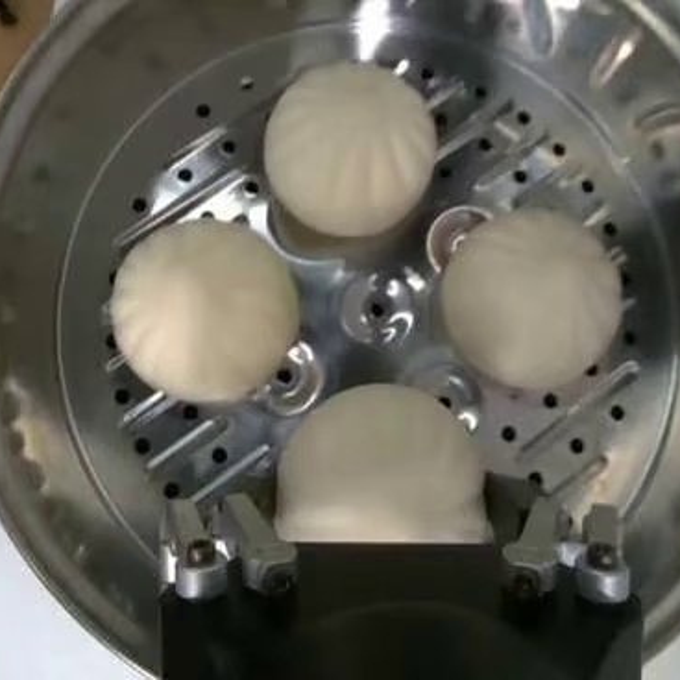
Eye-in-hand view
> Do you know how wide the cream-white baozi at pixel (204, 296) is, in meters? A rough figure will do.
0.07 meters, roughly.
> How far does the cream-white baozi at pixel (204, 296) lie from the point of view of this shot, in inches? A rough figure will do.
I'd estimate 9 inches.
